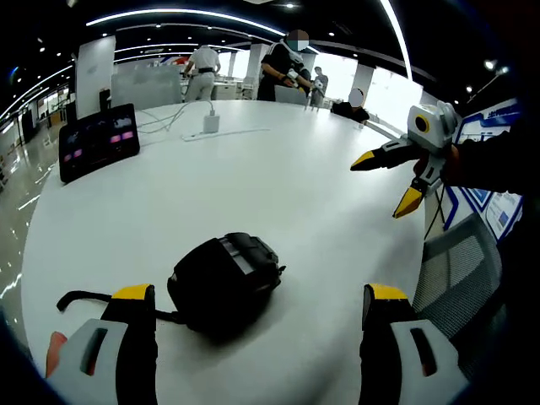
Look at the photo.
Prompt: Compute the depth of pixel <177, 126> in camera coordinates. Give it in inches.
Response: 20 inches

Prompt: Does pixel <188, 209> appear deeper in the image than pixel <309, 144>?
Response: no

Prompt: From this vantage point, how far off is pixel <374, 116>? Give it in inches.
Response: 157 inches

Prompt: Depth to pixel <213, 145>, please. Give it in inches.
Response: 17 inches

